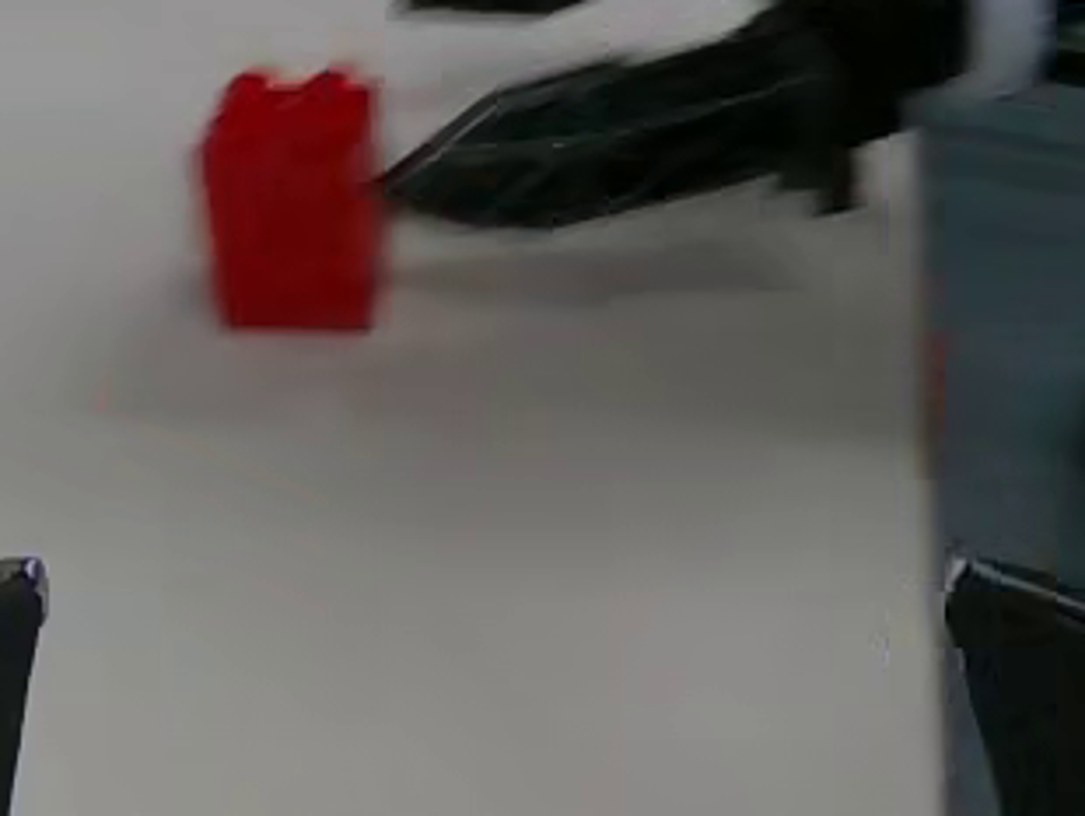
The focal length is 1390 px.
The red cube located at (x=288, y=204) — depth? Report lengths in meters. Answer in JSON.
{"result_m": 0.252}

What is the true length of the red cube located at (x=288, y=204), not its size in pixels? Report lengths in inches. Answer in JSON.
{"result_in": 1.9}

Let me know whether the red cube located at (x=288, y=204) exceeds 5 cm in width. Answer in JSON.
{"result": false}

